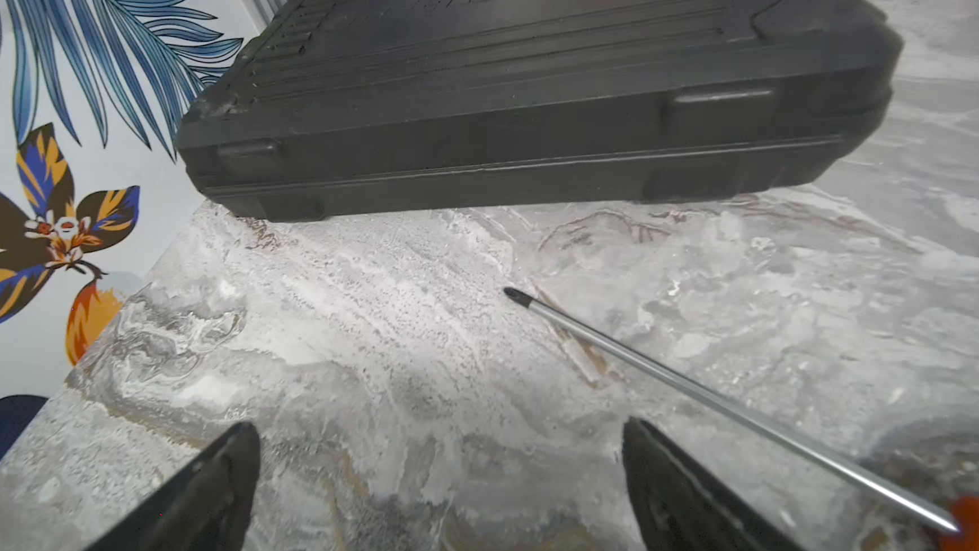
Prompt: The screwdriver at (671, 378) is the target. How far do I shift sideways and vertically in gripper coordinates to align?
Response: 9.2 cm right, 3.1 cm down.

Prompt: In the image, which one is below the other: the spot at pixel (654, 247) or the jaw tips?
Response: The jaw tips.

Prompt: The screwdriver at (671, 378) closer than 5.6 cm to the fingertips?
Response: Nope.

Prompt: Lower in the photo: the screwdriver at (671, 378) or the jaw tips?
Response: The jaw tips.

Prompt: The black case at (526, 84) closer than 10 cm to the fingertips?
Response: Nope.

